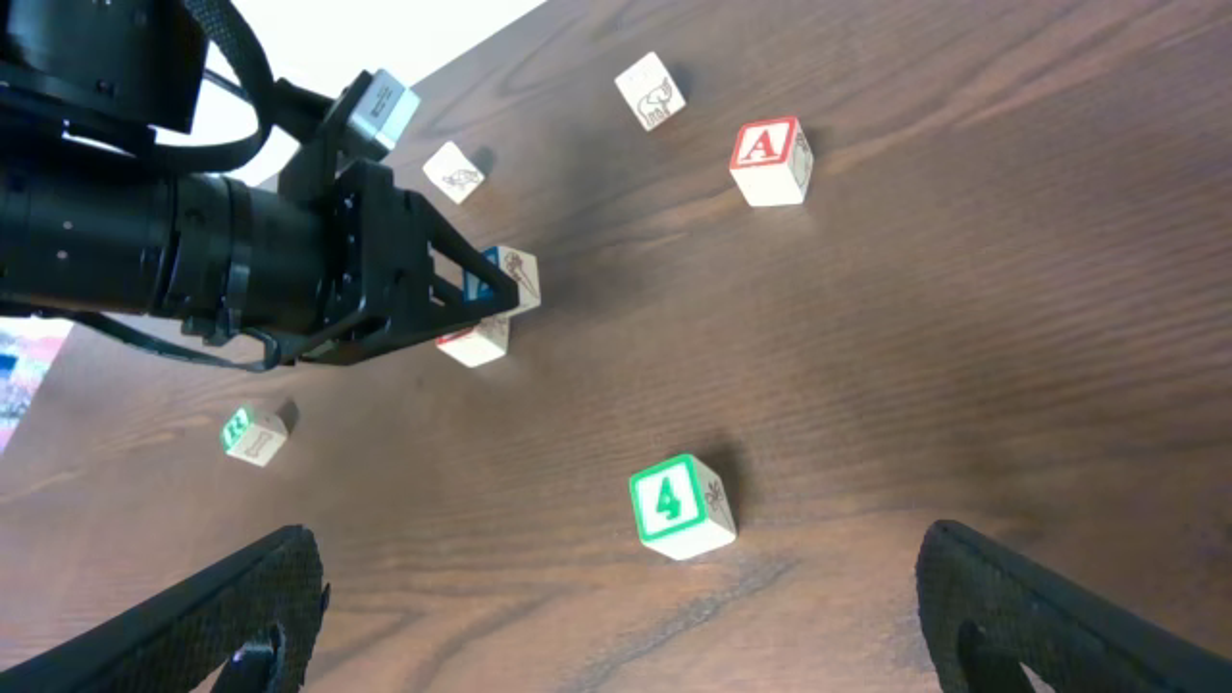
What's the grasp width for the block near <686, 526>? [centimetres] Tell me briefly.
The physical width of the block near <686, 526> comes out to 3.7 centimetres.
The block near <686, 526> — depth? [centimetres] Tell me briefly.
The camera sees the block near <686, 526> at a depth of 23.6 centimetres.
